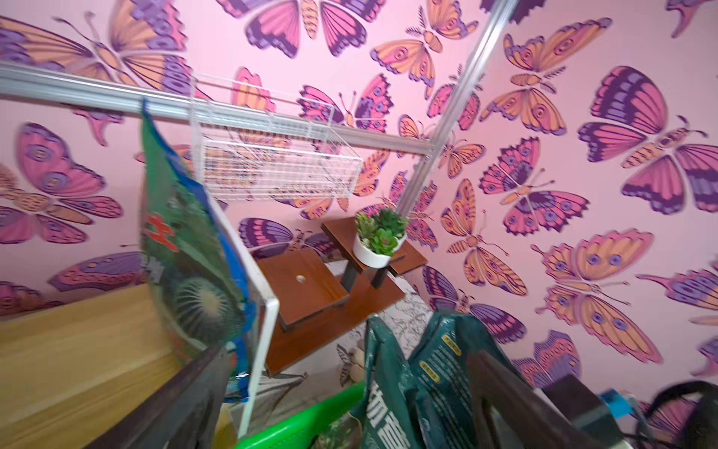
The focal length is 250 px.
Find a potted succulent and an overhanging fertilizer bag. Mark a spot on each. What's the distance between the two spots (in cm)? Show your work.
Potted succulent: at (377, 240), depth: about 46.7 cm
Overhanging fertilizer bag: at (195, 272), depth: about 19.9 cm
Offset in the image plane: about 17.5 cm
Depth offset = 46.7 - 19.9 = 26.8 cm
Total distance = sqrt(offset in the image plane^2 + depth offset^2) = sqrt(17.5^2 + 26.8^2) = 32.0 cm
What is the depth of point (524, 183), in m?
0.63
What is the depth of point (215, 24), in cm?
38.7
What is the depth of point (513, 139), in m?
0.64
